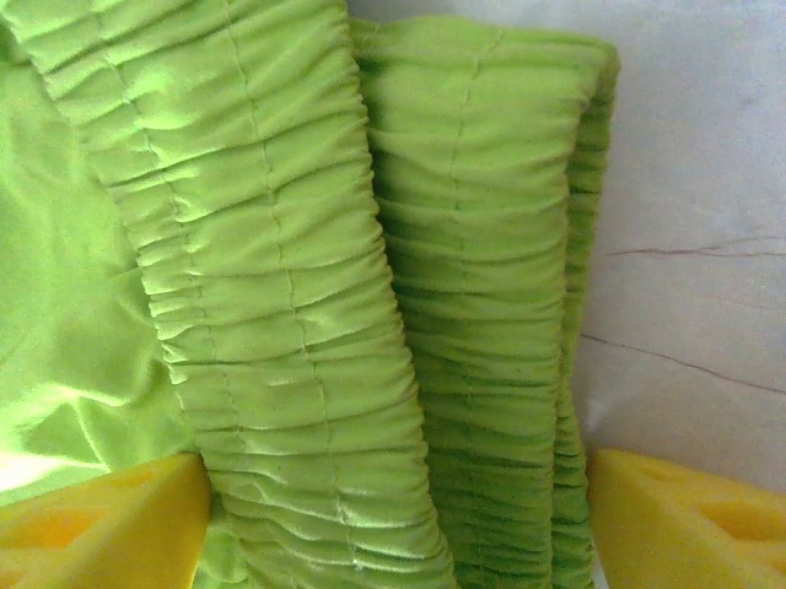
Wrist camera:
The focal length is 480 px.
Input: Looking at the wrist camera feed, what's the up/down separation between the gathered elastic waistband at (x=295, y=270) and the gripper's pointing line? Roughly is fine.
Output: Up by 5 cm
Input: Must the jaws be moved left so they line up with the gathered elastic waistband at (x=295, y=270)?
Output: Yes
